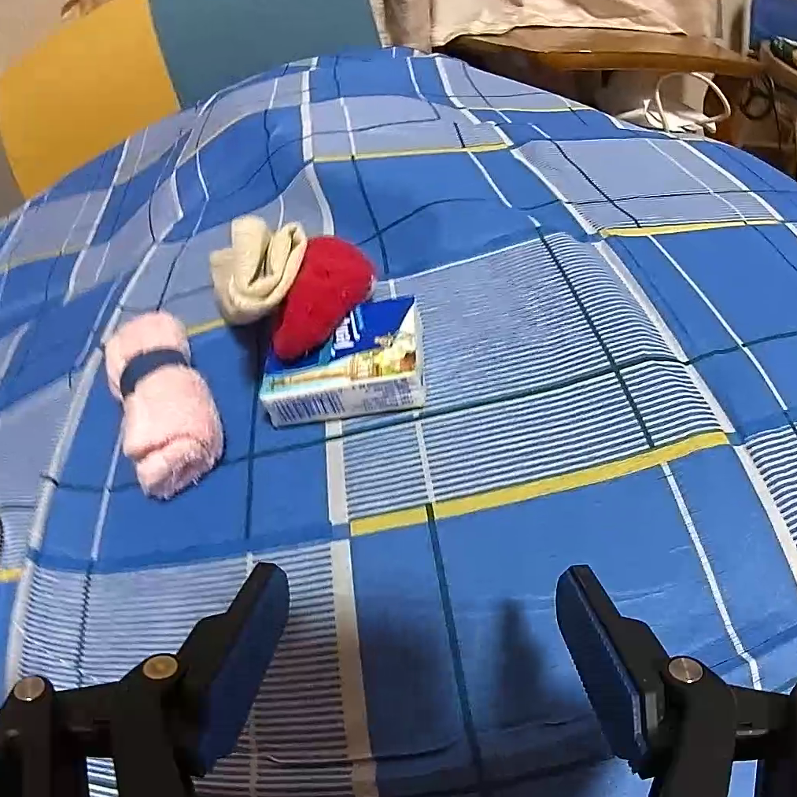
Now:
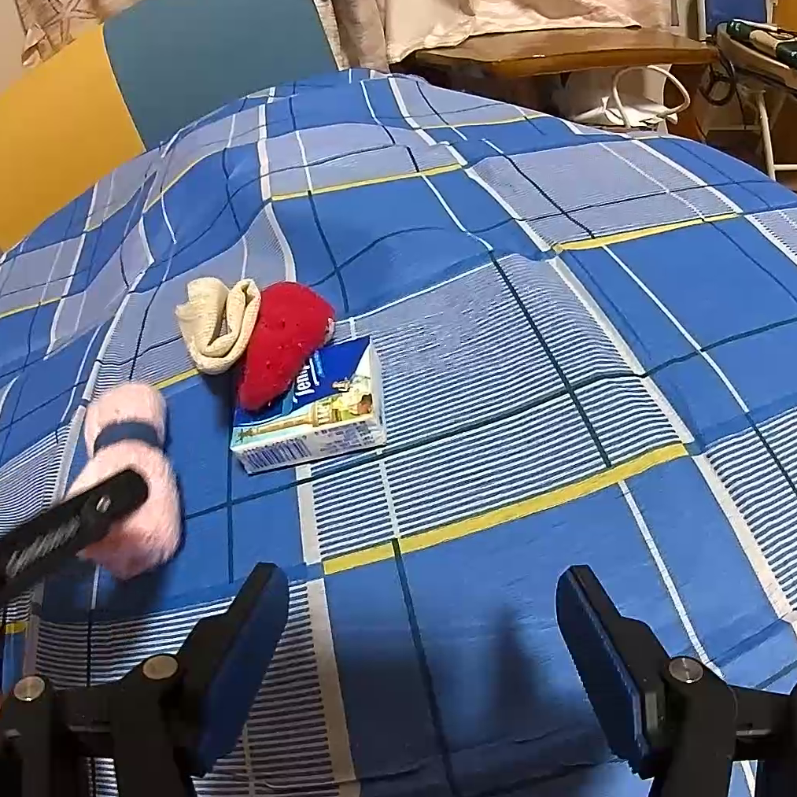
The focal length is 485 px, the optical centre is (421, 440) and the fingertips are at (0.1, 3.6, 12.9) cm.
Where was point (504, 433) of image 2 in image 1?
[547, 406]
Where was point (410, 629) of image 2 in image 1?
[440, 599]
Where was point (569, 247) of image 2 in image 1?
[615, 233]
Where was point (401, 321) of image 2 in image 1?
[444, 286]
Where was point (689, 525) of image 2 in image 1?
[729, 513]
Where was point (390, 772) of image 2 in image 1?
[410, 751]
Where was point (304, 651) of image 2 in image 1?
[323, 615]
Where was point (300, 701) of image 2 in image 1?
[315, 669]
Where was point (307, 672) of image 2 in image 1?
[325, 638]
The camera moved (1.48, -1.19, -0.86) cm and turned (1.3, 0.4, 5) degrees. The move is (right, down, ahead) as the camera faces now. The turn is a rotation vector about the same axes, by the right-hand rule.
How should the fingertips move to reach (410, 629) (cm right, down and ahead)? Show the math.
In image 1: (440, 599)
Lens distortion: small
With the camera's turn undone = (440, 599) rotated by (-1.3, -0.4, -5) degrees = (451, 609)
Shift in x = 451 - 410 = 41 px
Pixels from centre = 451 - 421 = 30 px
Depth = (focal length × move right - pixels from centre × move ahead) / shift = (485 × 1.48 - 30 × (-0.86)) / 41 = (717.8 - (-25.8)) / 41 = 743.6 / 41 = 18.1 cm
Right of the camera ≈ -0.4 cm
Down from the camera ≈ 7.5 cm
From the fingertips = (right, down, depth) - fingertips = (-0.4, 7.5, 18.1) - (0.1, 3.6, 12.9) = (-0.5, 3.9, 5.2) cm
If I closed now, would that point be between the fingertips? no
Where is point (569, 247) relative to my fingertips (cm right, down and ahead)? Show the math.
In image 1: (615, 233)
Lens distortion: too large to triangulate
Estimated depth ≈ 27.9 cm
Right of the camera ≈ 9.4 cm
Down from the camera ≈ -12.2 cm
From the fingertips = (right, down, depth) - fingertips = (9.4, -12.2, 27.9) - (0.1, 3.6, 12.9) = (9.3, -15.8, 15.0) cm
If I closed now, would that point be between the fingertips? no
